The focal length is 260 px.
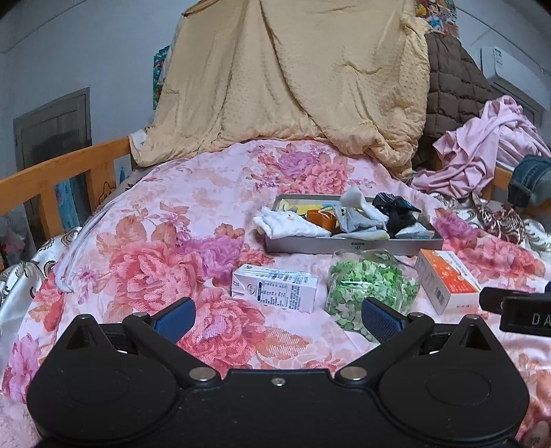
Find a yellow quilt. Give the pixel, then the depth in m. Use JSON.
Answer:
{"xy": [293, 79], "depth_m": 0.937}

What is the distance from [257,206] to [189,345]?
41.9cm

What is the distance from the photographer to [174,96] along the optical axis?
99.4cm

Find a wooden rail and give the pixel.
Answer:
(52,179)

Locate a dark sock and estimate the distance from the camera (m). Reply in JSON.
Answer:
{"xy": [396, 209], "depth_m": 0.480}

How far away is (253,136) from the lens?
2.824ft

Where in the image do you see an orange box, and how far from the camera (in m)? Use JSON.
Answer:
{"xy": [446, 281], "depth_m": 0.326}

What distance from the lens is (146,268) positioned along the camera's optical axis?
0.309 meters

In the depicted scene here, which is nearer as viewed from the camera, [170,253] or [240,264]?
[170,253]

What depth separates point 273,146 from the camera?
33.24 inches

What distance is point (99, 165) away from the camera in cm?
54.1

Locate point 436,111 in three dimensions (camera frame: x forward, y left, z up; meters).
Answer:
(0.745, -0.590, 0.473)

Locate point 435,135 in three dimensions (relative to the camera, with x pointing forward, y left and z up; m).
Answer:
(0.768, -0.575, 0.377)

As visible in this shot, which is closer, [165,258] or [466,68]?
[165,258]

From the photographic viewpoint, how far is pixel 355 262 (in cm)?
36.7

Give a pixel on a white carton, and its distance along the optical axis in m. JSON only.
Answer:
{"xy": [276, 287], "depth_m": 0.330}

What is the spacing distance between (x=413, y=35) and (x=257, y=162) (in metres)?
0.847

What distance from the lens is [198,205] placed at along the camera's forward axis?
0.519 meters

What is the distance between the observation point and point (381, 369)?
6.1cm

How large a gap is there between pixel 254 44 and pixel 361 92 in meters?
0.524

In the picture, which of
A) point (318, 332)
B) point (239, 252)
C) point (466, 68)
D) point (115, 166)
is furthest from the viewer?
point (115, 166)

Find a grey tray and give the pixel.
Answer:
(351, 245)

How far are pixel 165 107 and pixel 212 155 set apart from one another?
0.490 m
